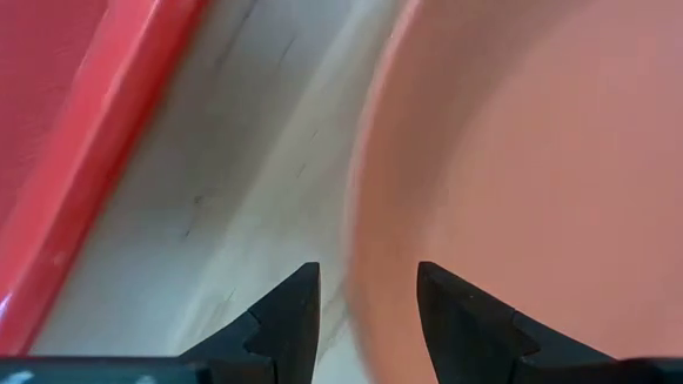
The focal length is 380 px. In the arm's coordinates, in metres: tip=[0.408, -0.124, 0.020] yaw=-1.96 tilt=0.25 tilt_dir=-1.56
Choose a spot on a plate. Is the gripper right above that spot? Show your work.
Plate: pixel (548, 187)
Going straight down, the gripper lands at: (353, 253)
Gap right in the picture ≈ 0.076 m
Gap up in the picture ≈ 0.020 m
Picture right, in the arm's axes = (cos(yaw), sin(yaw)) = (cos(-1.96), sin(-1.96)) = (-0.379, -0.925)
Picture up, in the arm's axes = (-sin(yaw), cos(yaw)) = (0.925, -0.379)
Move = gap right · picture right + gap up · picture up = 0.076 · (-0.379, -0.925) + 0.020 · (0.925, -0.379) = (-0.010, -0.078) m
Goal = tip + move = (0.408, -0.124) + (-0.010, -0.078) = (0.398, -0.202) m
Length of the move = √((-0.010)² + (-0.078)²) = 0.079 m
Lined up (within 0.02 m)? 0.079 ≥ 0.02, so no
